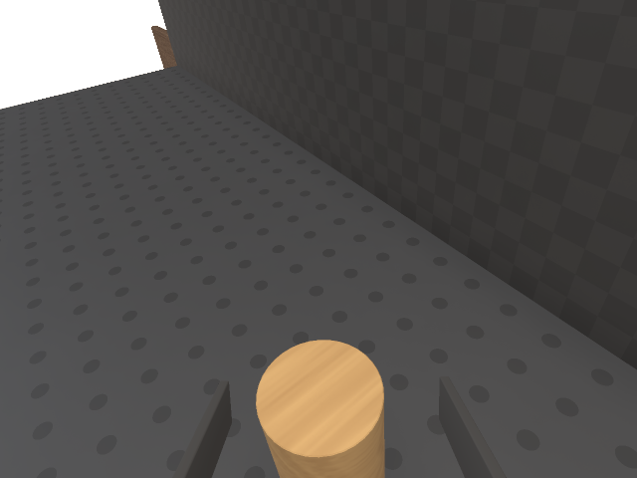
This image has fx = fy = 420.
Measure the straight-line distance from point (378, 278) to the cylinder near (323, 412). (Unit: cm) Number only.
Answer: 20.0
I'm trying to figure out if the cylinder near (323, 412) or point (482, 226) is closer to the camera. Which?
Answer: cylinder near (323, 412)
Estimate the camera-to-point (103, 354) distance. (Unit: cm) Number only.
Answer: 33.0
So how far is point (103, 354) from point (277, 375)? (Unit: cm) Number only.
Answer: 20.6
